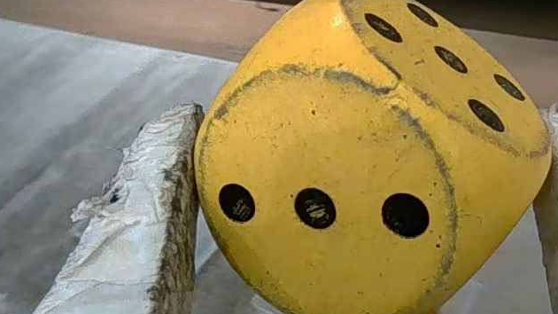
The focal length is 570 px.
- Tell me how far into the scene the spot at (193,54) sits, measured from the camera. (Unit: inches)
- 58.1 inches
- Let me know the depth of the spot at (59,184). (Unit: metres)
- 1.159 metres
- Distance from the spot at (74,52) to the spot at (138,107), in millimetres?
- 385 millimetres
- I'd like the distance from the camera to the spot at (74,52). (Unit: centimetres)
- 157.6 centimetres
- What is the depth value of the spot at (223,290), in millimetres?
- 895 millimetres
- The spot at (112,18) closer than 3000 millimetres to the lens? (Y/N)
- Y
